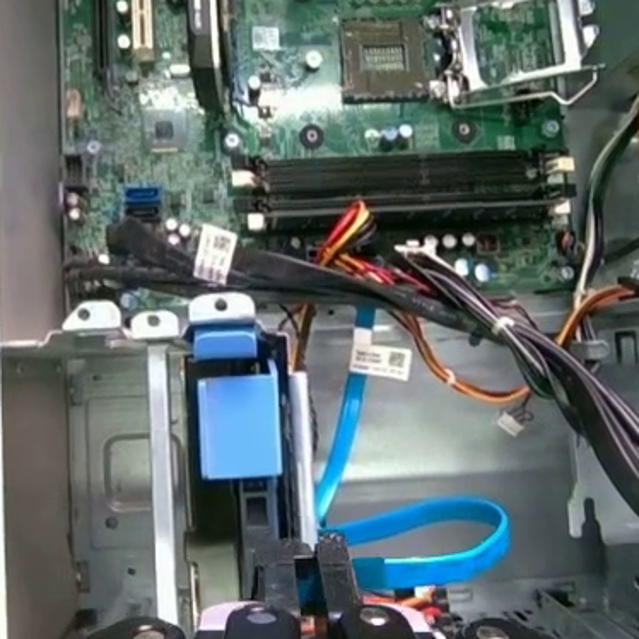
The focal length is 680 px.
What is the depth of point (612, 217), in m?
0.33
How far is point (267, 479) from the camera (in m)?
0.18
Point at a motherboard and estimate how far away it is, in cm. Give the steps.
Pixel: (267, 45)
Edge pixels: (64, 88), (547, 88)
Span in the image = 547 − 64 = 483 px
True span ≈ 23.5 cm
Depth = focal length × true span / span in the image = 680 × 23.5 / 483 = 33.1 cm
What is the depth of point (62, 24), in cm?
33.2
